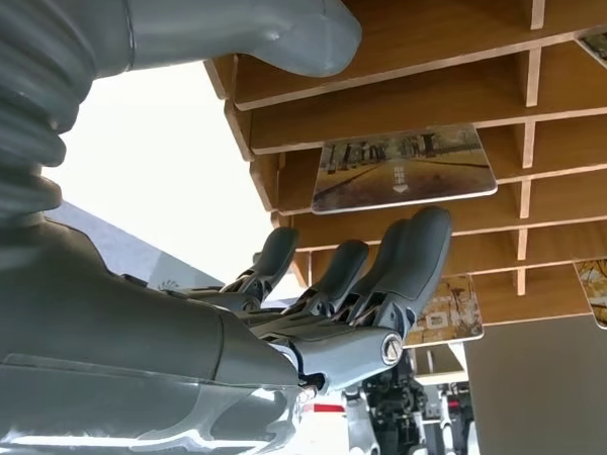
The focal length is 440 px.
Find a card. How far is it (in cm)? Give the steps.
Pixel: (418, 167)
Edges: (317, 179), (487, 158)
Apparent span = sqrt((487 - 317)^2 + (179 - 158)^2) = 171 px
Actual span ≈ 5.5 cm
Depth = focal length * actual span / apparent span = 440 * 5.5 / 171 = 14.2 cm
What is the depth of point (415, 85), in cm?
16.1
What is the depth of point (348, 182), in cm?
14.0
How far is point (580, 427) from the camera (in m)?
0.289
